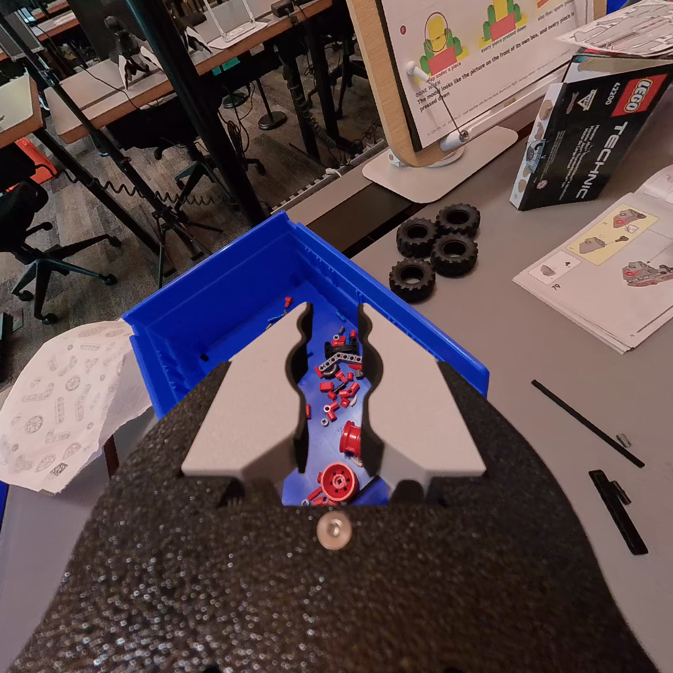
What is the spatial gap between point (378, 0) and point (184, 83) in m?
0.39

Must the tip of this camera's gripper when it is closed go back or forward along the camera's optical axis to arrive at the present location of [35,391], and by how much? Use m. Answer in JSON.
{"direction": "forward", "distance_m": 0.169}

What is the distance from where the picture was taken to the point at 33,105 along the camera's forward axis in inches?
40.17

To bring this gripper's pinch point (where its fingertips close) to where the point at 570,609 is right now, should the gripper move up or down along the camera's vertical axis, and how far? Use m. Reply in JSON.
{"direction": "down", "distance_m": 0.055}

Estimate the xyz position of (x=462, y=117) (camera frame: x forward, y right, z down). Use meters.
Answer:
(0.327, 0.146, -0.254)

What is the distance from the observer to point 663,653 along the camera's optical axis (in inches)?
7.14

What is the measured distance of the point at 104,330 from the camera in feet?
1.17

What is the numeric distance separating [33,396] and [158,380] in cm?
18.9

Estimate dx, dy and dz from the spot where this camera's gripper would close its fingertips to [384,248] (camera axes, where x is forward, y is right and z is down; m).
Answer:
(0.256, 0.069, -0.113)

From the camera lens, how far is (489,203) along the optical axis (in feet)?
1.34

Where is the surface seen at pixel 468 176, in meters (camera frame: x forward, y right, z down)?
(0.442, 0.206, -0.250)

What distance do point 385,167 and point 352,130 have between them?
1.92 metres

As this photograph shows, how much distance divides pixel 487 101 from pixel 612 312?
0.909 feet

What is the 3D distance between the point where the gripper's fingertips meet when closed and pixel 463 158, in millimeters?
468

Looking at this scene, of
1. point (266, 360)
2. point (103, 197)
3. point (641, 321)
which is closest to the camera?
point (266, 360)

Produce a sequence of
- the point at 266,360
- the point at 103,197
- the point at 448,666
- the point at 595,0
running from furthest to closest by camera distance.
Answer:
the point at 103,197, the point at 595,0, the point at 266,360, the point at 448,666

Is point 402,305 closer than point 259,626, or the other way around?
point 259,626

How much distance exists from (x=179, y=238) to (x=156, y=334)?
176.3cm

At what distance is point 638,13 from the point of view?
30.8cm

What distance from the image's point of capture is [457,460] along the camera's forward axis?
0.216ft

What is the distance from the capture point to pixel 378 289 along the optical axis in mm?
251

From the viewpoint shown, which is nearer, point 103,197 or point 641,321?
point 641,321

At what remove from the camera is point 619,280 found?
0.31 metres

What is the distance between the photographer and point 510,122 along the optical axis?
49.7 centimetres

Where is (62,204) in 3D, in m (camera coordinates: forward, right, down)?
(2.378, -2.307, -1.108)

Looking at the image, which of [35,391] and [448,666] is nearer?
[448,666]

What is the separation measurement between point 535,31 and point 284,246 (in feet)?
1.25
